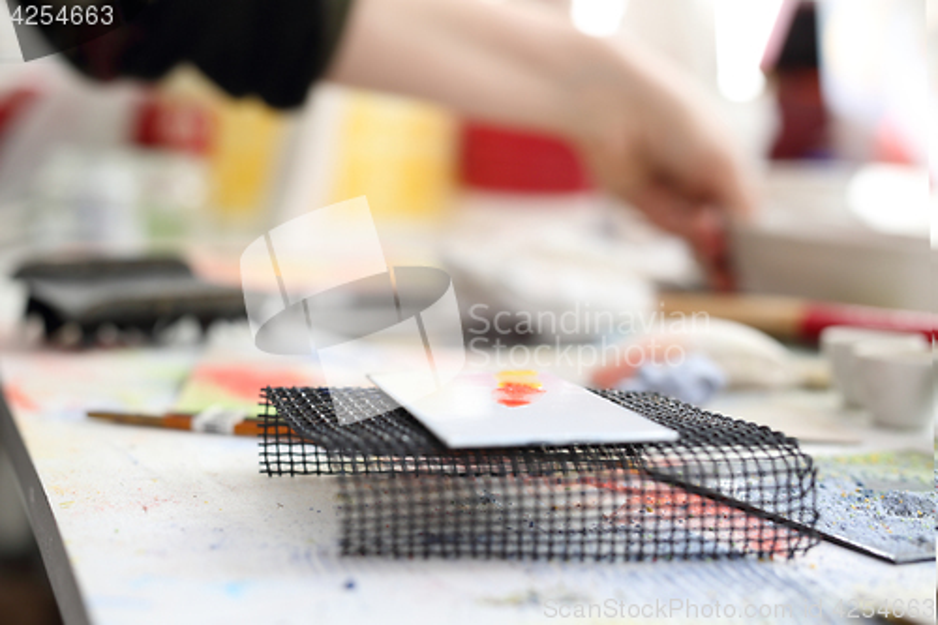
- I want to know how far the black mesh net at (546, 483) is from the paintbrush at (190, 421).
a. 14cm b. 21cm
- a
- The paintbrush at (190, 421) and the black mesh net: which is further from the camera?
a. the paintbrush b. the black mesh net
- a
